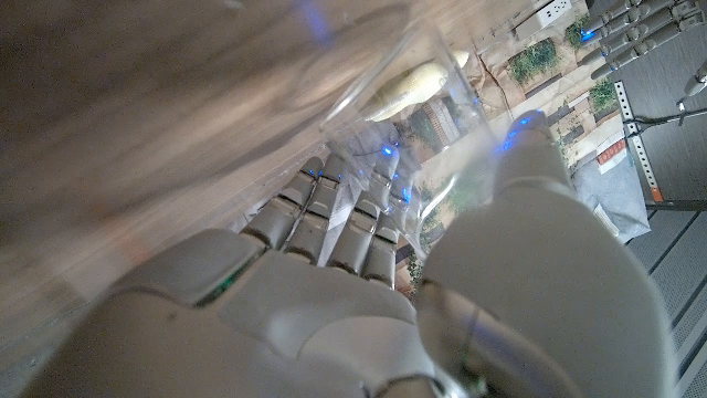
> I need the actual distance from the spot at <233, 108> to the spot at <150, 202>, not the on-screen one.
71 mm.
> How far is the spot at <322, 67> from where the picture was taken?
102 mm.
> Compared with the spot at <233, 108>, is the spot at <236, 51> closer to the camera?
Yes.
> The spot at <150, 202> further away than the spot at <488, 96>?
No.
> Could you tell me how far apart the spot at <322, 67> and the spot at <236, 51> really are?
48 mm.
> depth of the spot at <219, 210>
286 mm.
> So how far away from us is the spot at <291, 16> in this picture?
61 mm.
